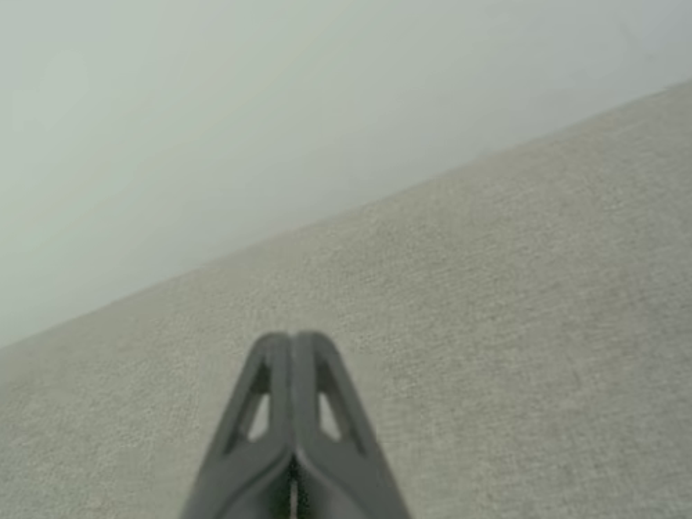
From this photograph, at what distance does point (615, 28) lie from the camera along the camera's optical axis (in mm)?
608

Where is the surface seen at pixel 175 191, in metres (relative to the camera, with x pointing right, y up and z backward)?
(-0.180, 0.071, -0.703)

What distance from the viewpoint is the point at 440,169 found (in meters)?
0.683

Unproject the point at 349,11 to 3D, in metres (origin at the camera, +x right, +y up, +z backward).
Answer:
(0.001, 0.214, -0.606)

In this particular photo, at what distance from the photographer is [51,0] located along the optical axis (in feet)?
1.983

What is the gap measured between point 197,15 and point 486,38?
25.5cm

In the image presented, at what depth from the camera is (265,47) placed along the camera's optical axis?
62.2cm

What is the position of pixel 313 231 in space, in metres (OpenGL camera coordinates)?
(-0.024, 0.020, -0.488)

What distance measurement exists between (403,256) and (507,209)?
6.3 centimetres

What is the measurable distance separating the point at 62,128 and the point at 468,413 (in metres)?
0.553

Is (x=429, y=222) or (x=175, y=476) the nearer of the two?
(x=175, y=476)

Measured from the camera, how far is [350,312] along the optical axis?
36.8 cm

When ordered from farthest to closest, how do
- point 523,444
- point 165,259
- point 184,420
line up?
1. point 165,259
2. point 184,420
3. point 523,444

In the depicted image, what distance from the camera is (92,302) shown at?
0.786 meters

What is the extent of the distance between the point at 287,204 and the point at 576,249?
1.362ft

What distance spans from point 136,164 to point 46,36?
0.468 ft

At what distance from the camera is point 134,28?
61.5 centimetres

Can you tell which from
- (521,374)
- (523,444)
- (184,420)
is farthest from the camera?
(184,420)

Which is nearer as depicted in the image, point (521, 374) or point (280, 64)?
point (521, 374)

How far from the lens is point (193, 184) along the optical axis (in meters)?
0.697

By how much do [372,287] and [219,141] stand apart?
349 mm

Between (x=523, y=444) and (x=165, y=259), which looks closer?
(x=523, y=444)

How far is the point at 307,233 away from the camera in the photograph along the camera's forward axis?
0.494 m
